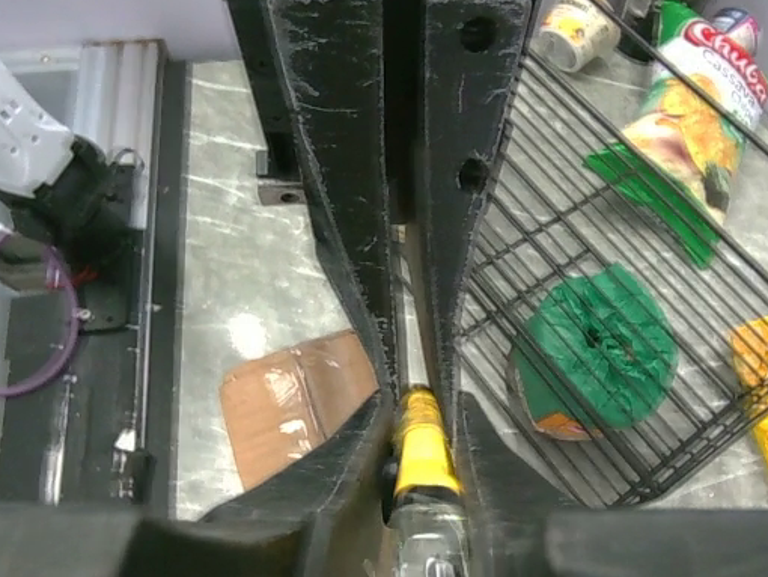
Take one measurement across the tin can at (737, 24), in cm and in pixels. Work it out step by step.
True size ≈ 5.8 cm
Opposite edges: (719, 11), (758, 40)
Size in pixels = √((758 - 719)² + (40 - 11)²) = 49 px
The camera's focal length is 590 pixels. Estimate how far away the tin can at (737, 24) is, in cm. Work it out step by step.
Depth = focal length · true size / size in pixels = 590 · 5.8 / 49 = 69.8 cm
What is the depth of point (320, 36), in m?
0.12
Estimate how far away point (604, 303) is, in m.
0.47
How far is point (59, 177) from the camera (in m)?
0.49
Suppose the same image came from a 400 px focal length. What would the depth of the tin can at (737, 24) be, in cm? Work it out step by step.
Depth = focal length · true size / size in pixels = 400 · 5.8 / 49 = 47.3 cm
